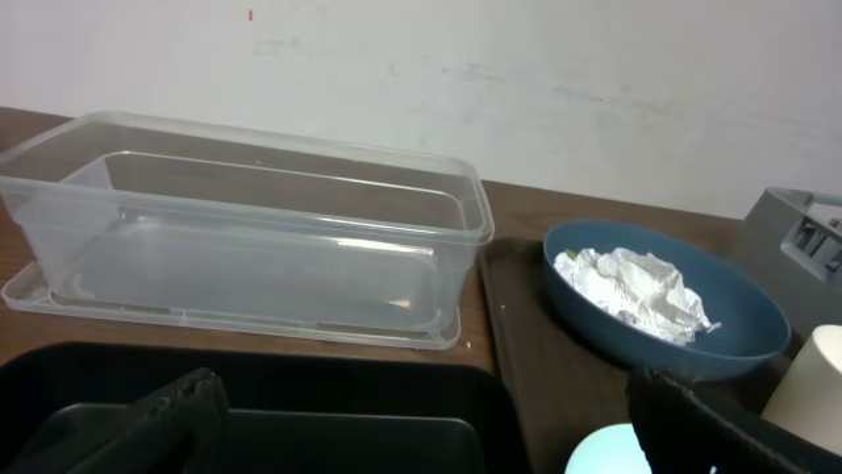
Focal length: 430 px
If this photo were rotated 90 degrees counterclockwise, would the bowl located at x=750, y=308 end up nearer the top or bottom?
=> top
From which side should air be blown at the bowl located at x=750, y=308 to move it toward the photo's middle, right or left?
=> right
